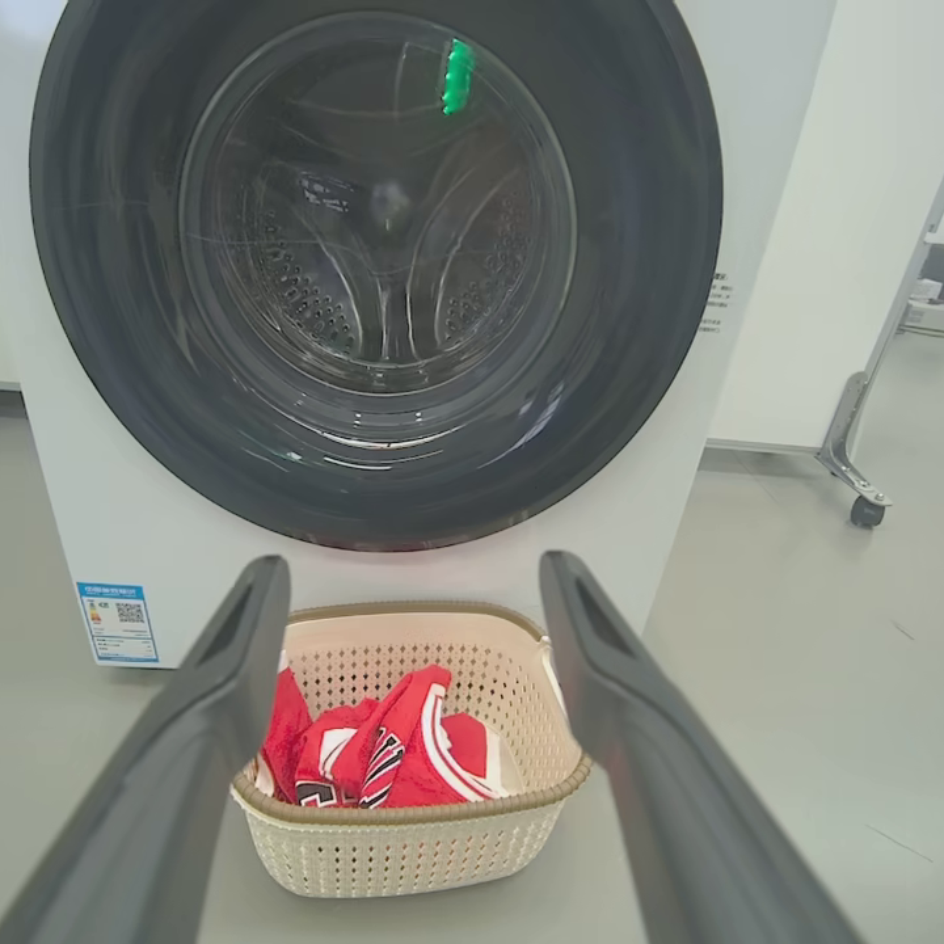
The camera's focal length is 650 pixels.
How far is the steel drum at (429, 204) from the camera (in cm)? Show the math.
True size ≈ 29.9 cm
Edges: (185, 225), (569, 193)
Apparent size = sqrt((569 - 185)^2 + (225 - 193)^2) = 385 px
Distance = focal length * true size / apparent size = 650 * 29.9 / 385 = 50.5 cm
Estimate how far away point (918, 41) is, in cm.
93.6
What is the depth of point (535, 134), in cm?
46.5
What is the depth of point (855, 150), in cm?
100.8
